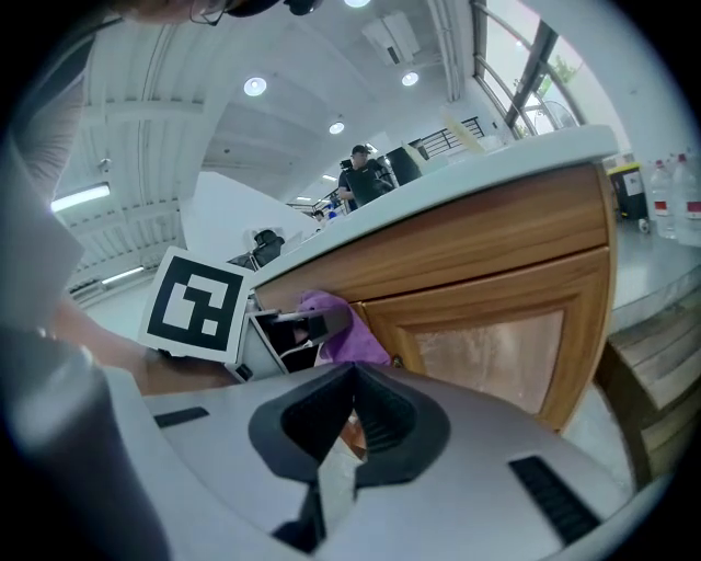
What's the camera depth reading for the surface at (252, 203) (m)? Return JSON.
Answer:
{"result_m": 3.588}
How far is the panelled cabinet door near (494, 352) to the surface at (268, 256) (m)? Return JSON.
Answer:
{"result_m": 2.214}
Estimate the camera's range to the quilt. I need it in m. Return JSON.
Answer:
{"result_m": null}
Find the cloth. Give the pixel, then the depth in m. Return JSON.
Answer:
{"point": [344, 335], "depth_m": 0.192}
From where this photo was taken, how far away is the surface at (390, 352) (m)? Return JSON.
Answer:
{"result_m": 0.212}
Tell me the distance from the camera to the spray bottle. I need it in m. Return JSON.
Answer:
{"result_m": null}
